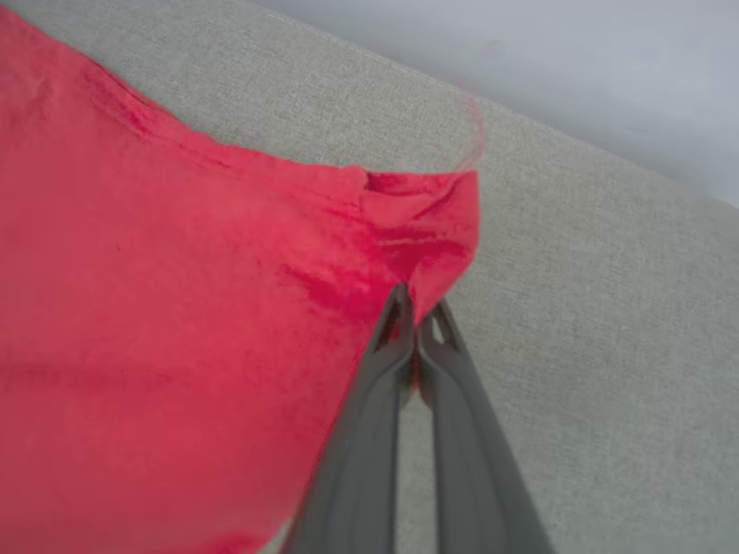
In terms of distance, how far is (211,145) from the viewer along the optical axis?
215 millimetres

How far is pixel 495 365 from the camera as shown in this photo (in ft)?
0.639

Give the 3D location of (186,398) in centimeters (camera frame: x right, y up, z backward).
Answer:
(-8.7, -5.8, -18.9)

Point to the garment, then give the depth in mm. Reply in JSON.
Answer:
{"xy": [152, 324], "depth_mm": 195}

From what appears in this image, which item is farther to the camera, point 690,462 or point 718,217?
point 718,217

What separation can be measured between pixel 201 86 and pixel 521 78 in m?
0.274

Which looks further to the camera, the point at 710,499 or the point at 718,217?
the point at 718,217

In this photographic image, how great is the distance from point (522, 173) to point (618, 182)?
0.224 feet

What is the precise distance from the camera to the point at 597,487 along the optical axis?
0.186 meters

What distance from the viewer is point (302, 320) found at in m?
0.200

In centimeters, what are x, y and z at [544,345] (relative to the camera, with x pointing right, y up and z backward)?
(9.6, -3.8, -19.9)

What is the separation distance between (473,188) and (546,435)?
14.3 cm

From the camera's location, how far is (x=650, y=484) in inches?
7.36

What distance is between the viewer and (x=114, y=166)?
211mm

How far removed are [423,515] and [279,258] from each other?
0.147 meters

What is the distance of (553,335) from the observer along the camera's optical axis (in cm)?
20.0

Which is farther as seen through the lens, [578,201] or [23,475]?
[578,201]

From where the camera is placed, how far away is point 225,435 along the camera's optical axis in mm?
186
